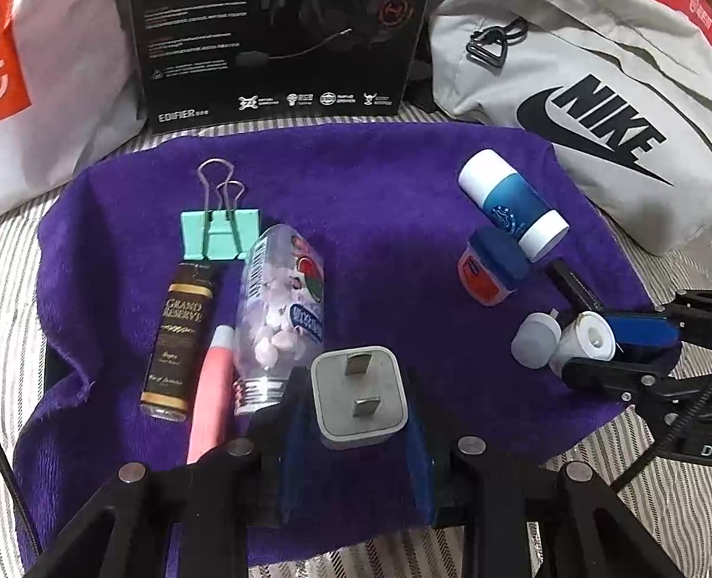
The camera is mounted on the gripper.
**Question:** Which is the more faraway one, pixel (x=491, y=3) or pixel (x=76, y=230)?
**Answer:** pixel (x=491, y=3)

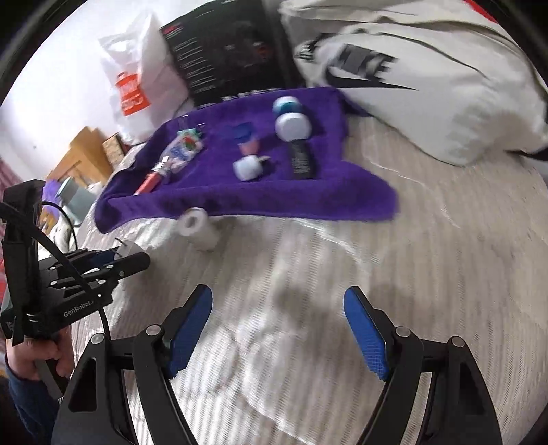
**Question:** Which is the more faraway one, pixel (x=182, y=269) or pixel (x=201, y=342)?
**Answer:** pixel (x=182, y=269)

